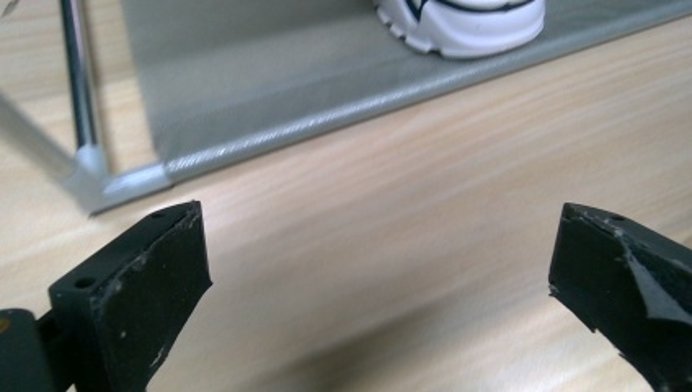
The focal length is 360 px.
[request] For the log: distance between the spot at pixel column 299, row 338 and the spot at pixel column 320, row 267? (in cm) Roughly is fine. Number only.
[reply] 3
[request] Estimate the real-world distance between the spot at pixel column 493, row 183 and the spot at pixel column 332, row 66. (in cm) Roughly is fine. Number only.
[reply] 10
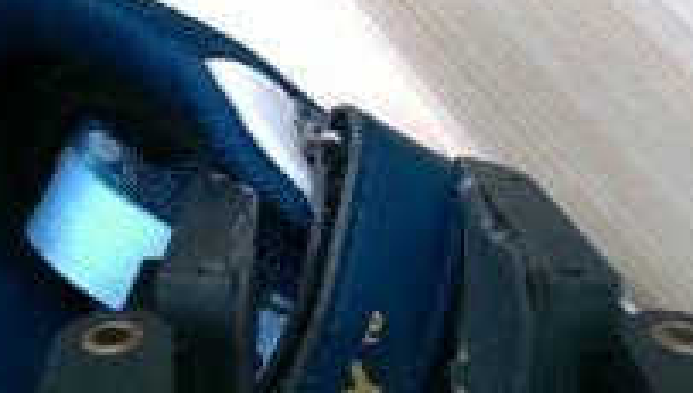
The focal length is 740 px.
[request] For the log: distance between the spot at pixel column 452, row 258 and the spot at pixel column 588, row 162? (in cm) Roughly is fine. Number only.
[reply] 8
[request] Estimate the real-world distance between the spot at pixel column 660, row 240 and the spot at pixel column 575, row 83. (in cm) Roughly is fine. Number only.
[reply] 4
